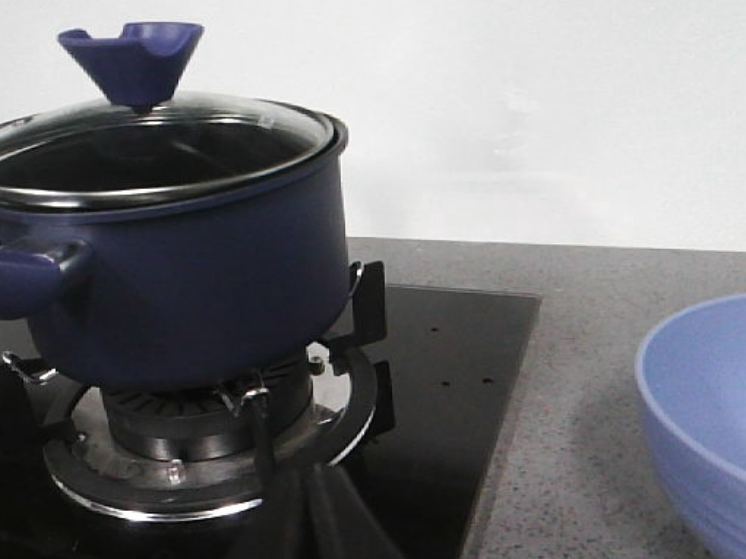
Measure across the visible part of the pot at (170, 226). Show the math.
Physical size ≈ 14.0 cm
Edges: (93, 38), (93, 384)
Apparent size = 384 − 38 = 346 px
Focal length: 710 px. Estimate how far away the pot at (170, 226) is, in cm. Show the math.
Distance = focal length × physical size / apparent size = 710 × 14.0 / 346 = 28.7 cm
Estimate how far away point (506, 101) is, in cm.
53.2
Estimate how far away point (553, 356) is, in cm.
41.7
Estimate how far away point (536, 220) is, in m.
0.563
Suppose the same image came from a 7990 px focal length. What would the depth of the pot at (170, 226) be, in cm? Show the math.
Distance = focal length × physical size / apparent size = 7990 × 14.0 / 346 = 323.3 cm
